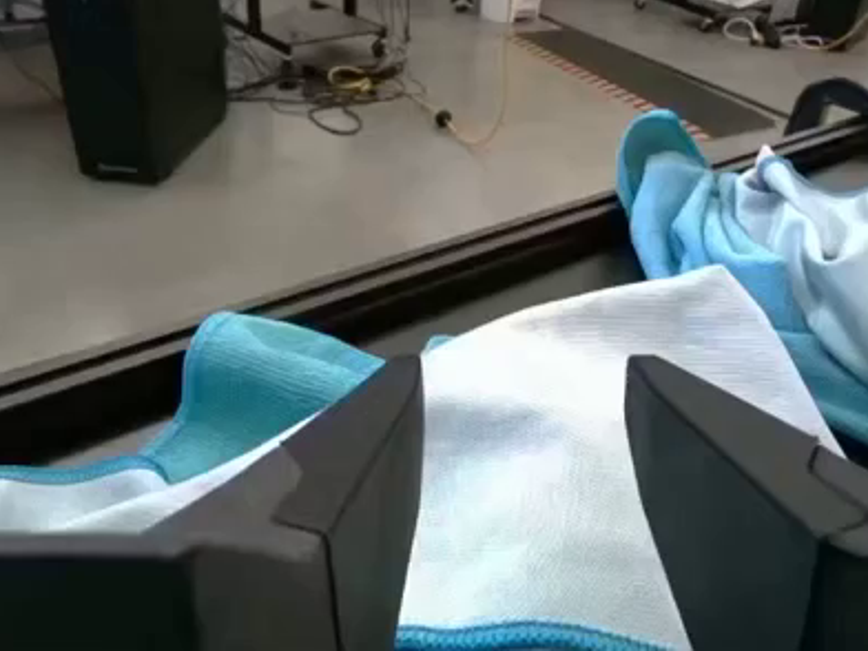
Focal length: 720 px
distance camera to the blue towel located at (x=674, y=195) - 40 cm
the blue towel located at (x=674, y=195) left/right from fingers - right 11 cm
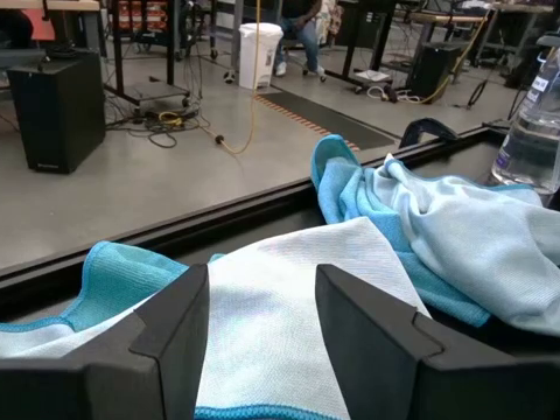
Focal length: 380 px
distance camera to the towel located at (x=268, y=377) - 17 cm
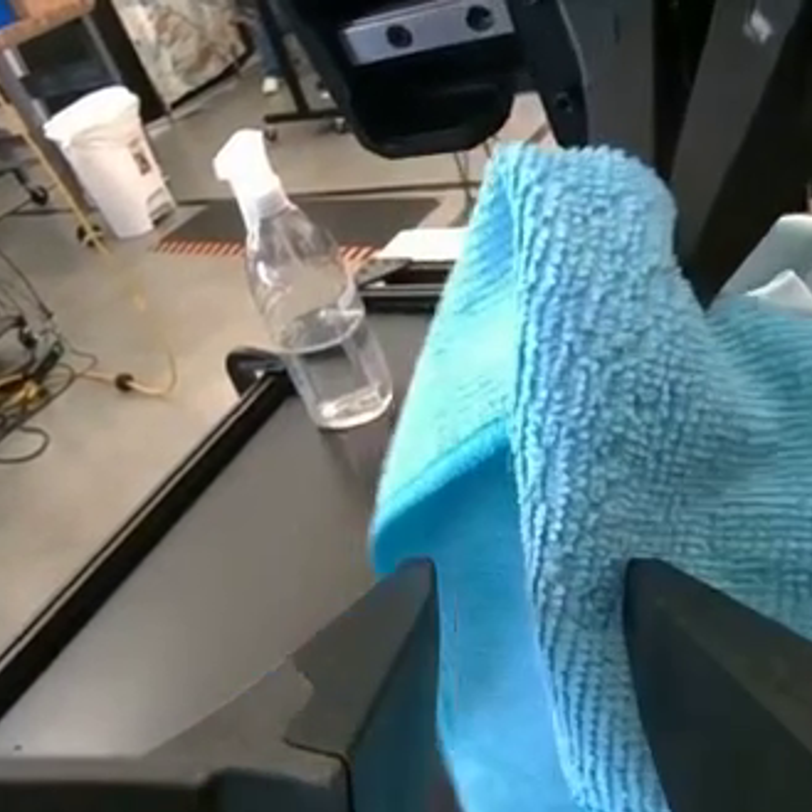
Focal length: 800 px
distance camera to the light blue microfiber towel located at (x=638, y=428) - 11 cm
